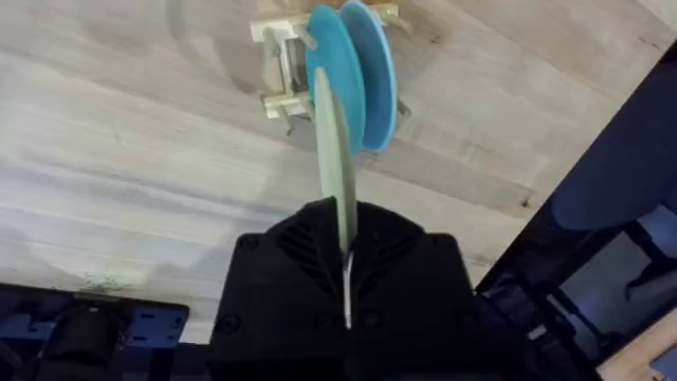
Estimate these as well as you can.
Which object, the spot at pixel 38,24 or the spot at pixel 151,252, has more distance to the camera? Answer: The spot at pixel 151,252 sits farther back.
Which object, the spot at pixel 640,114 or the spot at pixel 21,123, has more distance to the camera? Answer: The spot at pixel 640,114 sits farther back.
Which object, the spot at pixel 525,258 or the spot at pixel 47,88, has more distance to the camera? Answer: The spot at pixel 525,258 sits farther back.
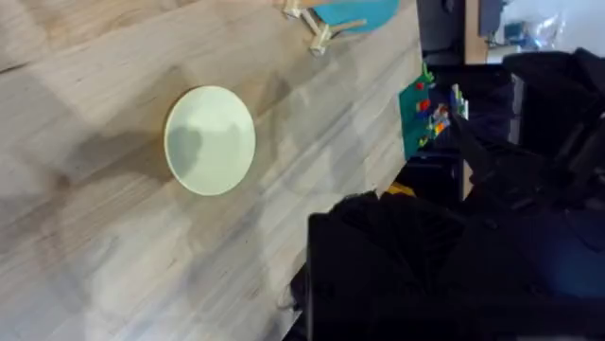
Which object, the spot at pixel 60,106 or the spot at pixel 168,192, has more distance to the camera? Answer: The spot at pixel 168,192 sits farther back.
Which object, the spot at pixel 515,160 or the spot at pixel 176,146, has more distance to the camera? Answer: The spot at pixel 176,146 sits farther back.
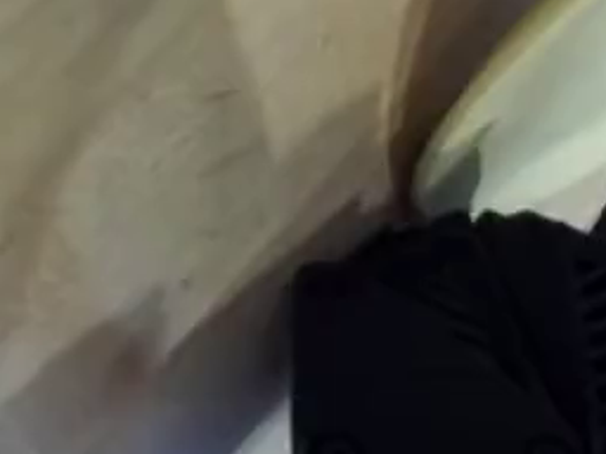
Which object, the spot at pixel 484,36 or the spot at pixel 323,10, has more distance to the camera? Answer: The spot at pixel 484,36 sits farther back.
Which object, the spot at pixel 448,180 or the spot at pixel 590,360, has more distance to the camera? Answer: The spot at pixel 448,180 sits farther back.
